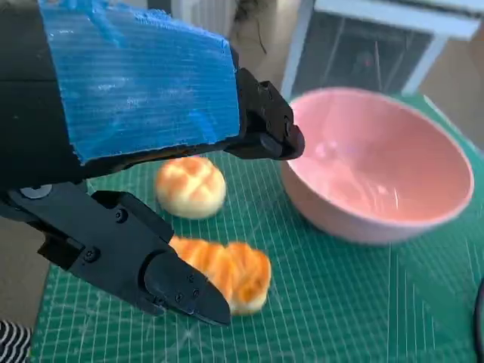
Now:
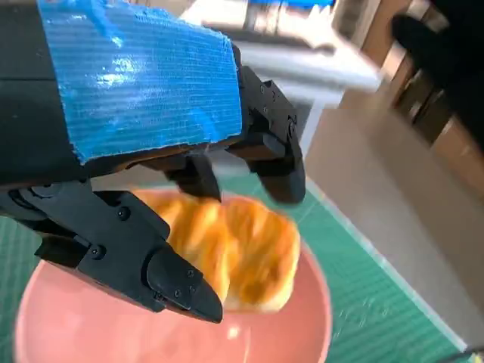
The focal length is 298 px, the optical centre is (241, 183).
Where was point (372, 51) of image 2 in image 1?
out of view
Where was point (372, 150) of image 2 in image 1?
out of view
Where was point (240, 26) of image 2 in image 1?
out of view
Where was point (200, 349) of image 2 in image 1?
[354, 203]
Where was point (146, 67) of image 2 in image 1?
moved
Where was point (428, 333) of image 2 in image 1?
out of view
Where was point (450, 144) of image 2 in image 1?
out of view
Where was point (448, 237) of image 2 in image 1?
out of view
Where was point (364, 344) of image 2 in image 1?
[479, 227]
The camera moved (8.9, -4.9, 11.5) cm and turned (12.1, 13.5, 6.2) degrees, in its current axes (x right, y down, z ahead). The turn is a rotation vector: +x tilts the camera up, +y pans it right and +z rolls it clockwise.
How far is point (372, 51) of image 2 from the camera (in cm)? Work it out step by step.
In image 1: out of view, so can't triangulate
Estimated depth ≈ 335.2 cm
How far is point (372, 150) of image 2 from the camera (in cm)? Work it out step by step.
In image 1: out of view, so can't triangulate
Estimated depth ≈ 227.2 cm
